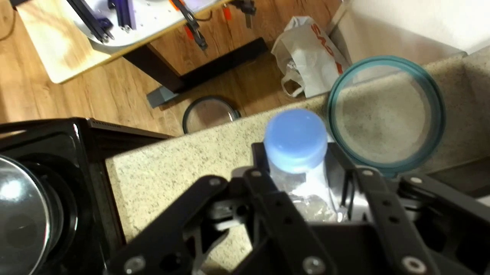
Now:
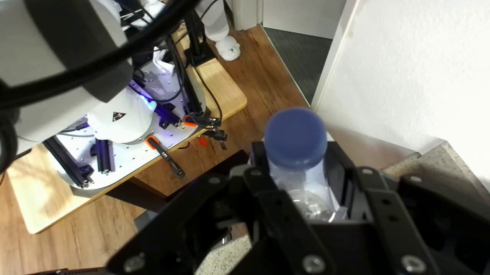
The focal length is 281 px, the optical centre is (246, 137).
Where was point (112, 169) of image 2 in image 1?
[133, 27]
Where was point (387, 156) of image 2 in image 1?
[425, 53]
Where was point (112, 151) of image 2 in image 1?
[132, 6]
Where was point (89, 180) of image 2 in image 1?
[109, 35]
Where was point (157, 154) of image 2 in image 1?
[181, 16]
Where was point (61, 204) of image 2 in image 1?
[81, 57]
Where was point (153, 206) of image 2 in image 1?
[167, 84]
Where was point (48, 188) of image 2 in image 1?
[66, 38]
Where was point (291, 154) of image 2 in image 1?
moved
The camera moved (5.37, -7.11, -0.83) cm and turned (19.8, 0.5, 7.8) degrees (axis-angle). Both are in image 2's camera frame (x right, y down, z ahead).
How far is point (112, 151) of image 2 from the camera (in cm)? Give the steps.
In image 1: (132, 6)
Lens distortion: small
Without the rotation = (132, 6) rotated by (-19.8, -0.5, -7.8) degrees = (129, 126)
Parallax in y = 126 − 151 = -25 px
Pixels from centre = 126 − 137 = -11 px
Depth = (focal length × move down − pixels from centre × move ahead) ÷ parallax = (281 × (-7.11) − (-11) × (-0.83)) ÷ (-25) = (-1997.91 − 9.13) ÷ (-25) = -2007.04 ÷ (-25) = 80.3 cm
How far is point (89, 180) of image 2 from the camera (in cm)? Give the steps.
In image 1: (109, 35)
Lens distortion: small
Without the rotation = (109, 35) rotated by (-19.8, -0.5, -7.8) degrees = (107, 154)
Parallax in y = 154 − 180 = -26 px
Pixels from centre = 154 − 137 = 17 px
Depth = (focal length × move down − pixels from centre × move ahead) ÷ parallax = (281 × (-7.11) − 17 × (-0.83)) ÷ (-26) = (-1997.91 − (-14.11)) ÷ (-26) = -1983.8 ÷ (-26) = 76.3 cm
